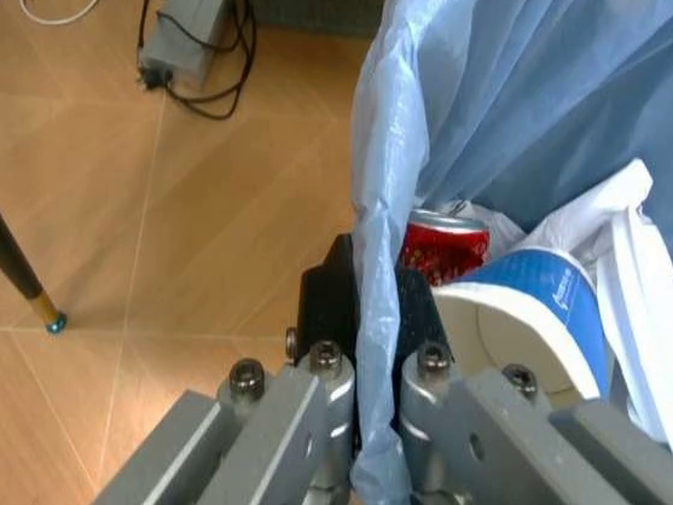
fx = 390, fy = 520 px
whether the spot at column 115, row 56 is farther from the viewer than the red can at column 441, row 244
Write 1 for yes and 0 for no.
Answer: 1
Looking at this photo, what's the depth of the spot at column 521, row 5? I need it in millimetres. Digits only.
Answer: 148
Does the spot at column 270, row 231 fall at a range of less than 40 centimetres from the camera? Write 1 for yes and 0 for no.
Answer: 0
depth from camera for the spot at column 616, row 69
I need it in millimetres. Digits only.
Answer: 165
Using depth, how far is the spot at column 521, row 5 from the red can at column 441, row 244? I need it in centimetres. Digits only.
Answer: 8.5
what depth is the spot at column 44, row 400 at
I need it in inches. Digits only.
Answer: 25.6
